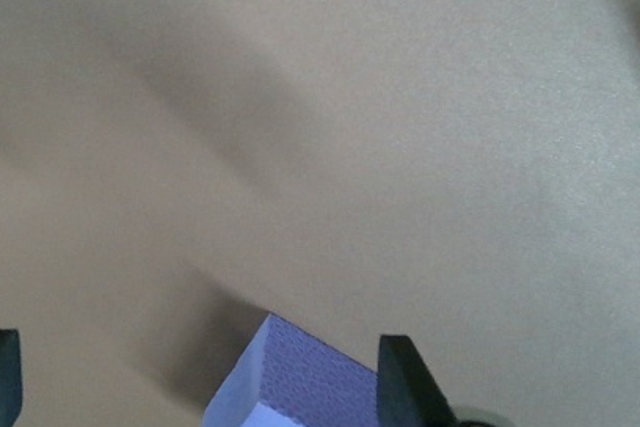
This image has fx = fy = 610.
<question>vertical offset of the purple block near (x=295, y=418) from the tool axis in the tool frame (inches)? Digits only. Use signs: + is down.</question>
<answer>1.6</answer>
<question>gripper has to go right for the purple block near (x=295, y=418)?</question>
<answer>yep</answer>
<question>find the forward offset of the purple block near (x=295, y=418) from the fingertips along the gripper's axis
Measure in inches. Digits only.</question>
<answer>1.8</answer>
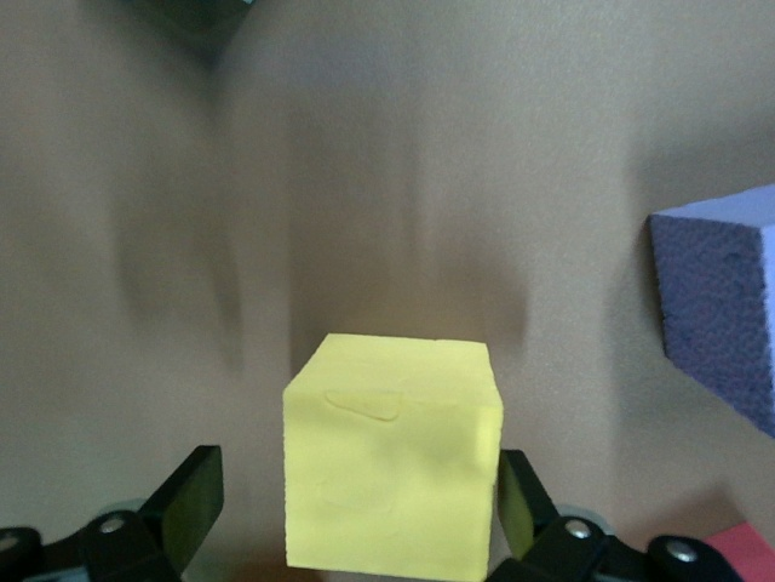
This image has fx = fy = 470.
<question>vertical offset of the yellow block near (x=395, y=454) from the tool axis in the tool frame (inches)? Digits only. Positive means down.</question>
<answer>-0.8</answer>
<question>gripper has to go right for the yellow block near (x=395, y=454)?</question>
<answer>yep</answer>
